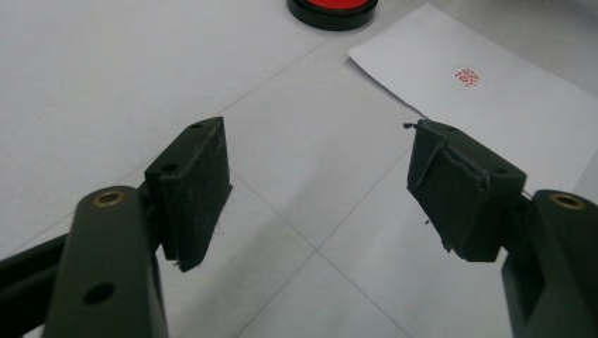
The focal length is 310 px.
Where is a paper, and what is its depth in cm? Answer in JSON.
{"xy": [470, 85], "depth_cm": 20.2}
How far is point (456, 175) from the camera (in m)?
0.085
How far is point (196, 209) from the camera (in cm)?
8.0
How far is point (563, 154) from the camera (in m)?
0.179
